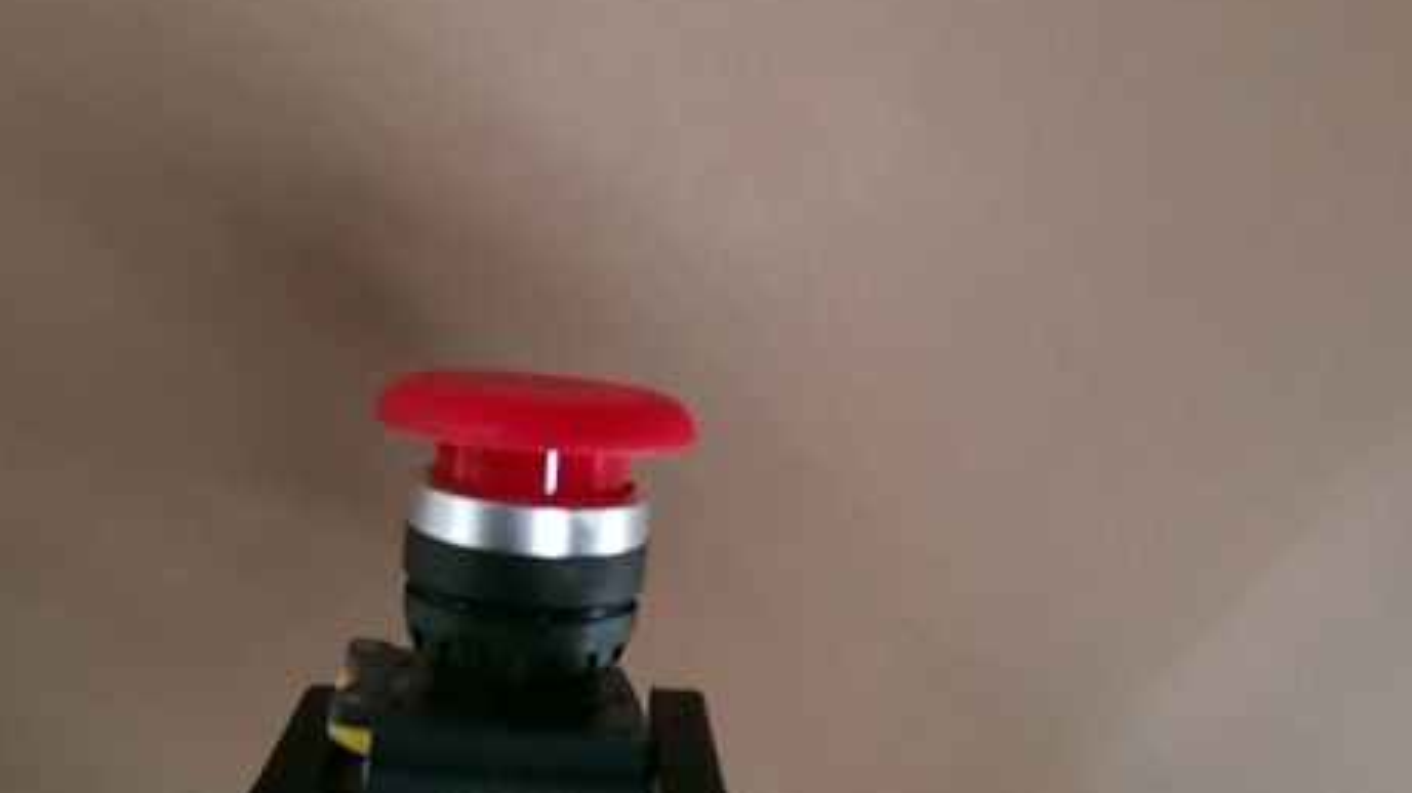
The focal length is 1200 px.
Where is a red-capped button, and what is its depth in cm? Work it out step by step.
Location: (524, 437)
Edges: (393, 425), (678, 451)
Span in pixels = √((678 - 393)² + (451 - 425)²) = 286 px
Real span ≈ 3.6 cm
Distance = focal length · real span / span in pixels = 1200 · 3.6 / 286 = 15.1 cm
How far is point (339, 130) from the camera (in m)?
0.30
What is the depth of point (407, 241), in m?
0.31
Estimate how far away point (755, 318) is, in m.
0.32
